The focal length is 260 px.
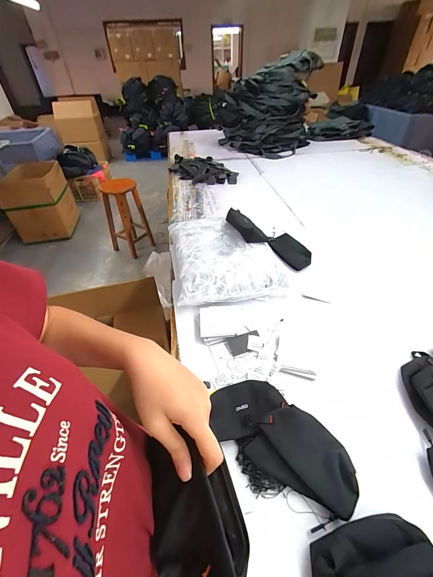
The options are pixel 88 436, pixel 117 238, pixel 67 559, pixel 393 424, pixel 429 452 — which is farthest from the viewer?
pixel 117 238

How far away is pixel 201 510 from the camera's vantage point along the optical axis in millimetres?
231

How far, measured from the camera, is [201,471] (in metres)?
0.241

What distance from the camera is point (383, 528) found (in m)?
0.388

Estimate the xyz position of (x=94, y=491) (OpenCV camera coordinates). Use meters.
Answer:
(-0.094, 0.157, 0.198)

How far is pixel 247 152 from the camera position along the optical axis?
222.2 cm

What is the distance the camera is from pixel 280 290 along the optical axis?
798 millimetres

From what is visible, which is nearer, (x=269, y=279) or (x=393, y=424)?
(x=393, y=424)

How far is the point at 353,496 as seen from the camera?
429 mm

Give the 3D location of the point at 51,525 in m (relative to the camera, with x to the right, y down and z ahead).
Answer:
(-0.101, 0.146, 0.158)

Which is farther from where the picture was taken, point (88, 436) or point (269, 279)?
point (269, 279)

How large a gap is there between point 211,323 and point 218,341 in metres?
0.050

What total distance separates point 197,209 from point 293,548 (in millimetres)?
1249

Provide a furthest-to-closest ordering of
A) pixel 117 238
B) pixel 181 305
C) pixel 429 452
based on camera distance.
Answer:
pixel 117 238
pixel 181 305
pixel 429 452

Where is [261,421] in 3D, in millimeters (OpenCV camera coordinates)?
(87, 256, 494)

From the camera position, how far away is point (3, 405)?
16.8 cm

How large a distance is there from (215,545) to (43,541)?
13.3 cm

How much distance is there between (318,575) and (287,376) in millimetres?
319

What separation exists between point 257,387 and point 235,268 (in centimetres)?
36.2

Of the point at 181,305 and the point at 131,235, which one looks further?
the point at 131,235

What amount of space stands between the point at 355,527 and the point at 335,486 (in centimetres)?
5.6

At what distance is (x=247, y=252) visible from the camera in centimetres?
83.0

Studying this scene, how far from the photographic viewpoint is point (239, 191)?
1.597 meters
